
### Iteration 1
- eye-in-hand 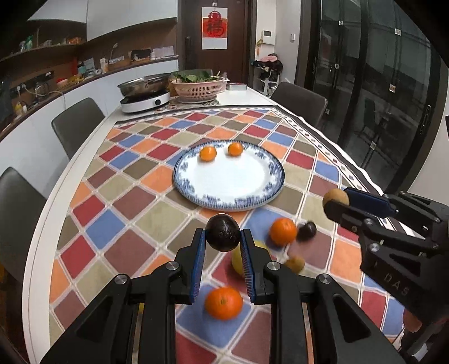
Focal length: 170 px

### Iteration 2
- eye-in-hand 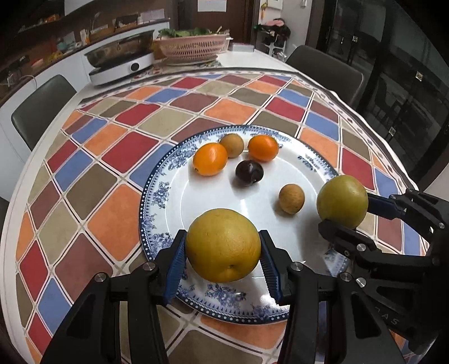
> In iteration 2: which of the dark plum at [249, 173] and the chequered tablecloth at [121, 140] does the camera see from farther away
The chequered tablecloth.
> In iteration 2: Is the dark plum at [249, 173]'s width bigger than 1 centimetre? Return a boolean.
True
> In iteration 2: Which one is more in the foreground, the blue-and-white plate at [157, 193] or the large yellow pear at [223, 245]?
The large yellow pear.
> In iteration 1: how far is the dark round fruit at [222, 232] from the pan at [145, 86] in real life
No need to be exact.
72 centimetres.
